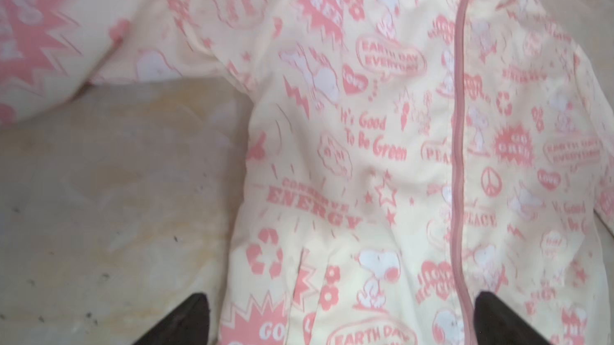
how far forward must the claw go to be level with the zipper Close to 16.3 cm.
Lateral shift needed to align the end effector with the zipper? It comes to 11.7 cm to the right.
